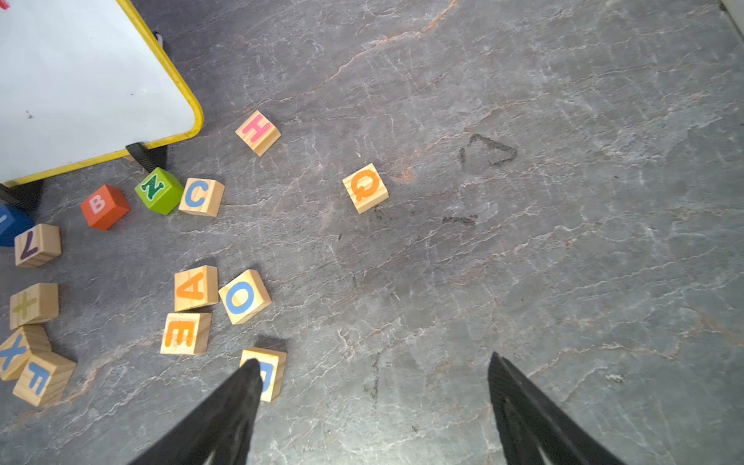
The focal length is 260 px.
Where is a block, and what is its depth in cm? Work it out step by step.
Position in the image: (244, 296)
Edges: (232, 280), (256, 314)
Size in pixels = √((256 − 232)² + (314 − 280)²) = 42 px
Real size ≈ 3.2 cm
Depth = focal length × real size ÷ size in pixels = 260 × 3.2 ÷ 42 = 19.8 cm
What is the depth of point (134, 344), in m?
0.23
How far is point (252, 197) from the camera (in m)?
0.25
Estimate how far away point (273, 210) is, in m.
0.24
